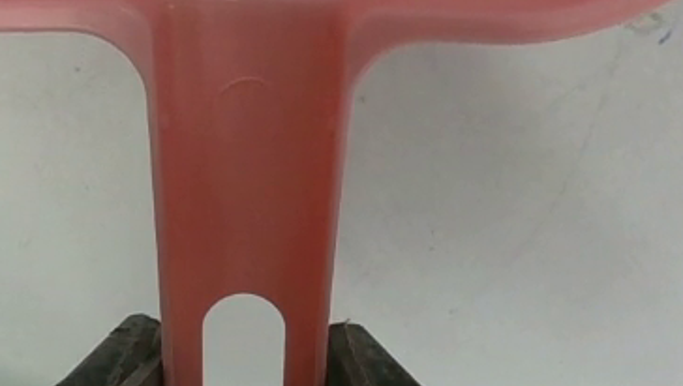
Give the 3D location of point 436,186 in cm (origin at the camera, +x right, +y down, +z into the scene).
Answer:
(2.4, -0.1, 21.1)

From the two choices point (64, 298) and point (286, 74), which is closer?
point (286, 74)

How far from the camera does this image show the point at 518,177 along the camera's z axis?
21.3 centimetres

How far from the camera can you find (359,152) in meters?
0.200

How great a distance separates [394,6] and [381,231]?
119 mm

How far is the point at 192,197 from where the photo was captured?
109 mm

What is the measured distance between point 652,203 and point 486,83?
6.7 cm

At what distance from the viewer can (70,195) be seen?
0.639 feet

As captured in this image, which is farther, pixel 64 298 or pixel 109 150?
pixel 64 298

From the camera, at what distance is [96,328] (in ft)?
0.751

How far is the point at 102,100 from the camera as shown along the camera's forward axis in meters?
0.178

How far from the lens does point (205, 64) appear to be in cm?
10.3

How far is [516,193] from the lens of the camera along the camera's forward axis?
217mm

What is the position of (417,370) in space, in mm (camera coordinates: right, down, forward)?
(24, 57, 263)

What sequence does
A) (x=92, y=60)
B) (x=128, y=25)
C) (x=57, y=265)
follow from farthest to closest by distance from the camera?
1. (x=57, y=265)
2. (x=92, y=60)
3. (x=128, y=25)

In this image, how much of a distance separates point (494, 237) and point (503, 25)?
0.416 ft

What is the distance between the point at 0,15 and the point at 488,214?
0.488ft

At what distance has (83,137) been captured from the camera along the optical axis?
0.184 m

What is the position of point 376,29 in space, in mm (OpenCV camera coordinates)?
(4, -20, 104)

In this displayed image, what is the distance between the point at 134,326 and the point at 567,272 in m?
0.154

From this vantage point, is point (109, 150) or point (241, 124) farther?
point (109, 150)

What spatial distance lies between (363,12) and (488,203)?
122mm

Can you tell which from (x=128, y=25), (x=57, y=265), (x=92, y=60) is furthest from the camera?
(x=57, y=265)
